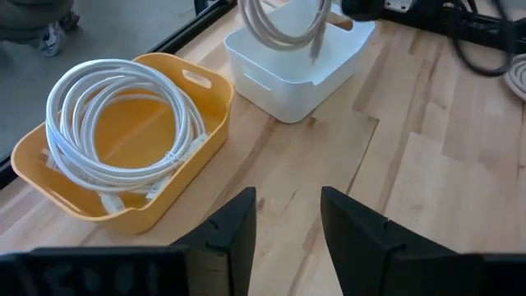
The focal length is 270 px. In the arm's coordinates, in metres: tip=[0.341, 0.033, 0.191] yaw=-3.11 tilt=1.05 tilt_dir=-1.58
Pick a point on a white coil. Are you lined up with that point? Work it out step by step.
White coil: pixel (123, 123)
Going straight down, the gripper lands: below the picture
Error right in the picture ≈ -0.185 m
Error up in the picture ≈ 0.192 m
Picture right, in the arm's axes = (cos(yaw), sin(yaw)) = (cos(-3.11), sin(-3.11)) = (-1.000, -0.032)
Picture up, in the arm's axes = (-sin(yaw), cos(yaw)) = (0.032, -1.000)
Move = error right × picture right + error up × picture up = -0.185 × (-1.000, -0.032) + 0.192 × (0.032, -1.000) = (0.191, -0.186) m
Target = tip + move = (0.341, 0.033) + (0.191, -0.186) = (0.532, -0.153) m
Length of the move = √(0.191² + (-0.186)²) = 0.267 m
Lined up (within 0.02 m)? 0.267 ≥ 0.02, so no
